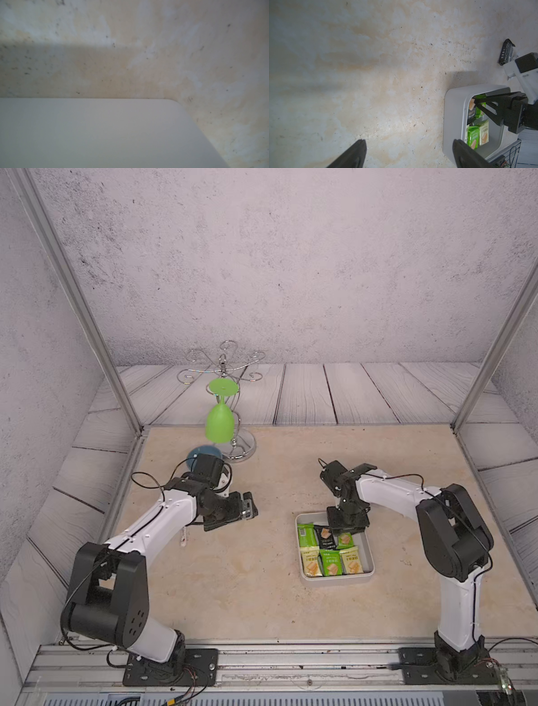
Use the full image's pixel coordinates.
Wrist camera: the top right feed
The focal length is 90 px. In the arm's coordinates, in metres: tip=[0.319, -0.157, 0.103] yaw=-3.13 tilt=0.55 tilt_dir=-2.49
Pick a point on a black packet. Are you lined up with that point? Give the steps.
Black packet: pixel (505, 53)
Going straight down, the gripper lands at: (383, 108)
Offset right in the picture ≈ 0.389 m
Offset up in the picture ≈ 0.112 m
Picture right, in the arm's axes = (cos(yaw), sin(yaw)) = (cos(-3.13), sin(-3.13)) = (-1.000, -0.012)
Picture up, in the arm's axes = (-sin(yaw), cos(yaw)) = (0.012, -1.000)
Move = offset right × picture right + offset up × picture up = 0.389 × (-1.000, -0.012) + 0.112 × (0.012, -1.000) = (-0.388, -0.117) m
Goal = tip + move = (0.319, -0.157) + (-0.388, -0.117) = (-0.069, -0.274) m
Distance to move = √((-0.388)² + (-0.117)²) = 0.405 m
Lined up (within 0.02 m)? 0.405 ≥ 0.02, so no
